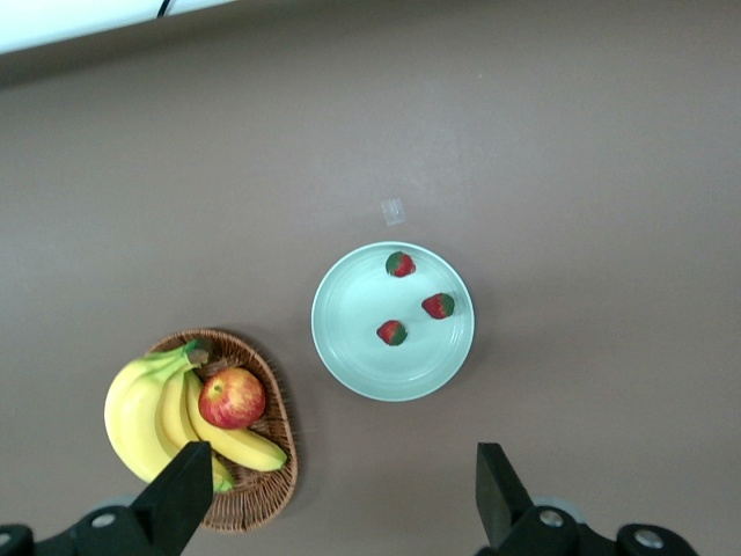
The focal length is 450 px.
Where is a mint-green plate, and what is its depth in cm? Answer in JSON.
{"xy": [356, 298], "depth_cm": 56.3}
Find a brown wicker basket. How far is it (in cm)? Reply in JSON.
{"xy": [258, 497], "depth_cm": 60.0}
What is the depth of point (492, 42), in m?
0.518
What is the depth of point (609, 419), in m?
0.555
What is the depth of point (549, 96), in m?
0.518
